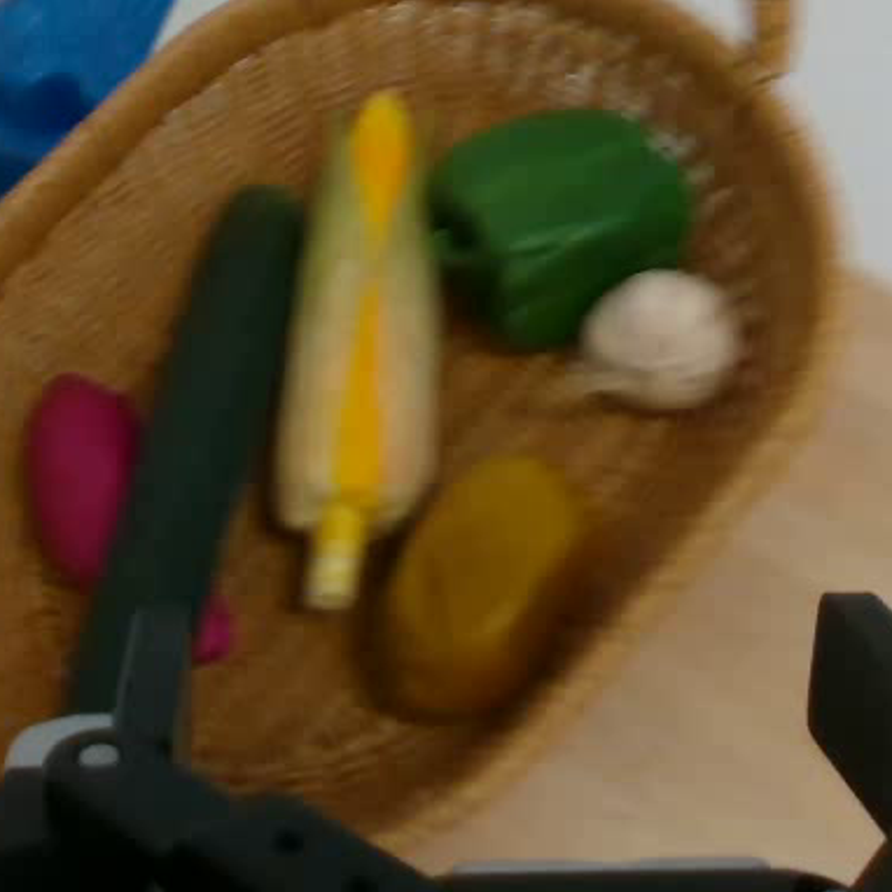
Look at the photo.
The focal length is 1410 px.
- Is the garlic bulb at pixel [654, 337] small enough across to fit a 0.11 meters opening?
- yes
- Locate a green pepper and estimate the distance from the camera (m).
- [556, 218], 0.48 meters
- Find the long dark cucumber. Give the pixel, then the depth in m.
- [197, 435], 0.46 meters
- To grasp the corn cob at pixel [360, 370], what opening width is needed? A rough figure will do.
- about 0.05 meters
